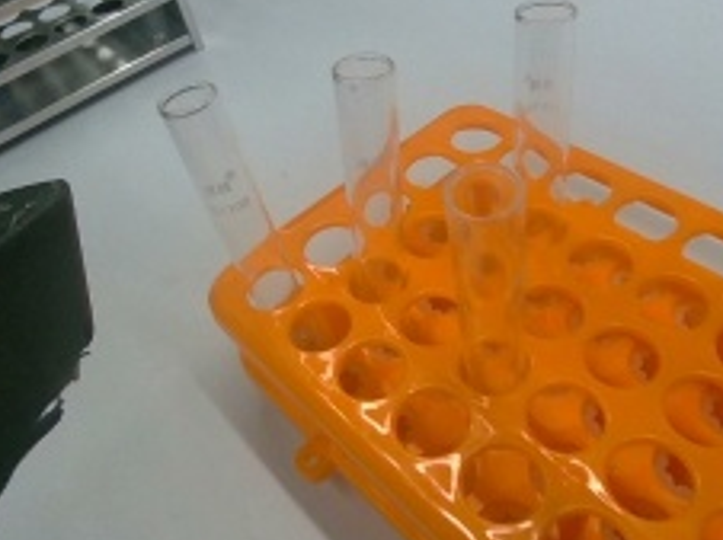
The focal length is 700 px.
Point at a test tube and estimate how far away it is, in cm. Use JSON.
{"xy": [190, 107], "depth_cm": 16.7}
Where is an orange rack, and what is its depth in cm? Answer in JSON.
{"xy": [667, 471], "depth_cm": 15.6}
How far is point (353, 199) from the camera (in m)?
0.18
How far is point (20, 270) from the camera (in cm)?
7.3
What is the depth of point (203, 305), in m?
0.28
